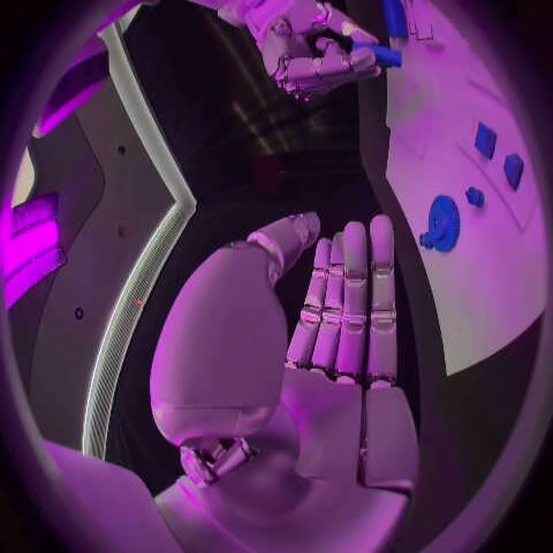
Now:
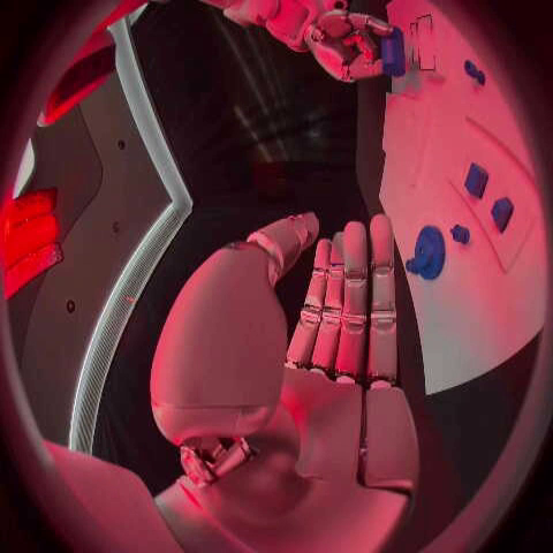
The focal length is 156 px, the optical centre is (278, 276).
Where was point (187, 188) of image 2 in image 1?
[189, 188]
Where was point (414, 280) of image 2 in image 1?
[428, 255]
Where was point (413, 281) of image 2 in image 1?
[427, 257]
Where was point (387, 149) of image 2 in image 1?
[392, 124]
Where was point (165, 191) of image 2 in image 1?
[168, 193]
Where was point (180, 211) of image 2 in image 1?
[184, 211]
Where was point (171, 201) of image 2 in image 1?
[174, 201]
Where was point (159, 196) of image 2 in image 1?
[162, 198]
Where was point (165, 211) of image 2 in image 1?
[169, 212]
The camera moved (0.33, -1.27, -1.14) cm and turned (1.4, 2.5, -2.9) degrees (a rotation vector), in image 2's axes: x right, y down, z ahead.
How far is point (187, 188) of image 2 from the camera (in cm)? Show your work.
Same point in image 1: (189, 188)
Lens distortion: too large to triangulate
Depth ≈ 129.6 cm
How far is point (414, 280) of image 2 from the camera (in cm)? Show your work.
Same point in image 1: (428, 255)
Lens distortion: too large to triangulate
Depth ≈ 16.5 cm
